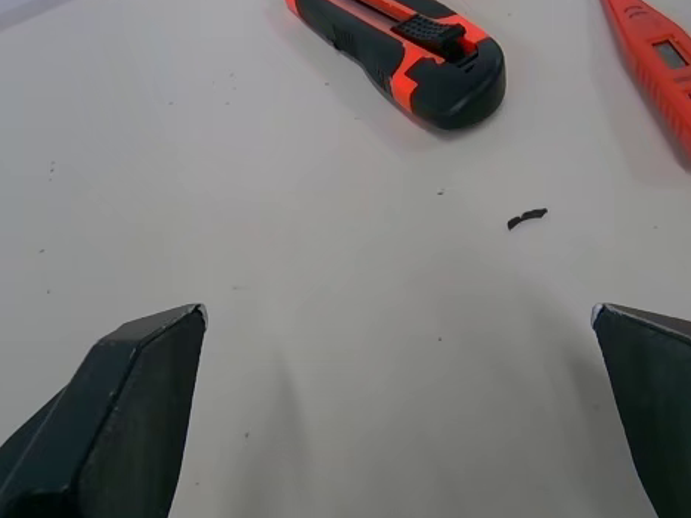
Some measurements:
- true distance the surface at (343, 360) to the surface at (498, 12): 15.1cm
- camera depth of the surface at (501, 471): 11.5cm
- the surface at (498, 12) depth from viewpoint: 21.8cm
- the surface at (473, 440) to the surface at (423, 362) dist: 2.2cm
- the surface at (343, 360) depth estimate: 14.0cm
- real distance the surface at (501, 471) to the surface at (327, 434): 3.8cm
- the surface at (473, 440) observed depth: 12.1cm
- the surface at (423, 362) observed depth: 13.5cm
